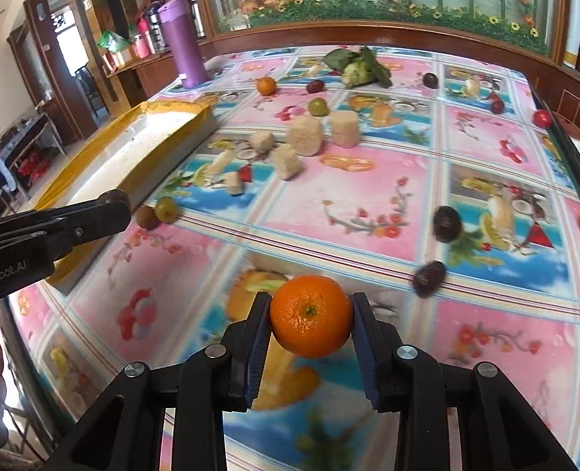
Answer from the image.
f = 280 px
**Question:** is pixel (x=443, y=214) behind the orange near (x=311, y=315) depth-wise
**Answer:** Yes.

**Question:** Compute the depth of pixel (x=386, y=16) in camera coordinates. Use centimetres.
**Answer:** ~87.0 centimetres.

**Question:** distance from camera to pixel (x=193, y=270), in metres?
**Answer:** ~0.205 metres.

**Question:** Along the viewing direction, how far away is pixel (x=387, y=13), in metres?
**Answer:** ~0.857 metres.

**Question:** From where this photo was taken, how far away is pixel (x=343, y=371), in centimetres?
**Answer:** ~14.1 centimetres.

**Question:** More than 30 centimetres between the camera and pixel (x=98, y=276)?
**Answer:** No.

